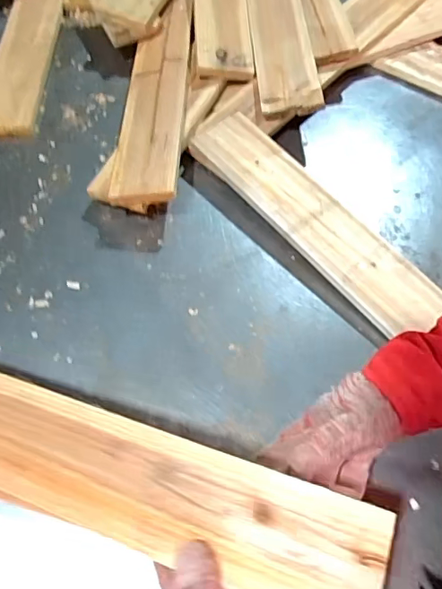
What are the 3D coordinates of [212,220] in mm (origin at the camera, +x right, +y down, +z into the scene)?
(-11, -94, 623)

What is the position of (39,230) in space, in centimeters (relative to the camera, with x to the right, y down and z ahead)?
(-22.5, -7.9, 61.4)

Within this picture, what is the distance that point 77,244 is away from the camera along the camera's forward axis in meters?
0.61

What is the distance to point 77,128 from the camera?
27.05 inches

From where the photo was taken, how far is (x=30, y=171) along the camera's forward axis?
2.152 ft

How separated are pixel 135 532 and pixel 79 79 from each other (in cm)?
63.5

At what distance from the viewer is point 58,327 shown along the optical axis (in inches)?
22.02

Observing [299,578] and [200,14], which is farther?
[200,14]

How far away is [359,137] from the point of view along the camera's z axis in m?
0.67

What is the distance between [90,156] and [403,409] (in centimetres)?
50.3

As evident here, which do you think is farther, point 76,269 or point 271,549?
point 76,269

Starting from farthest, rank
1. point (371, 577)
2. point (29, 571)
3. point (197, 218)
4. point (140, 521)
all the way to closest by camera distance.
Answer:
1. point (197, 218)
2. point (29, 571)
3. point (140, 521)
4. point (371, 577)

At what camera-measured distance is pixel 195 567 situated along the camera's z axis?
1.073 feet

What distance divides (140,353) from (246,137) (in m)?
0.30

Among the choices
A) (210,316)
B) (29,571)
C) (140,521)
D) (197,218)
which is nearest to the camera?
(140,521)

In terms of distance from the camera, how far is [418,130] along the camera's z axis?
2.236 feet

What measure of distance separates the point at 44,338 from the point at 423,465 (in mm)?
411

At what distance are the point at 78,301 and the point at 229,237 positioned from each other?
194mm

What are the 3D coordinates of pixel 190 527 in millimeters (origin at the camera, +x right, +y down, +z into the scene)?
(-21, 156, 349)

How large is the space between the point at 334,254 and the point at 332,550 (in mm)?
321

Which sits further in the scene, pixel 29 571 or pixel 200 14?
pixel 200 14

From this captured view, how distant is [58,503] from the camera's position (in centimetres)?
38.0

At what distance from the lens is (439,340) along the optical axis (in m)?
0.38
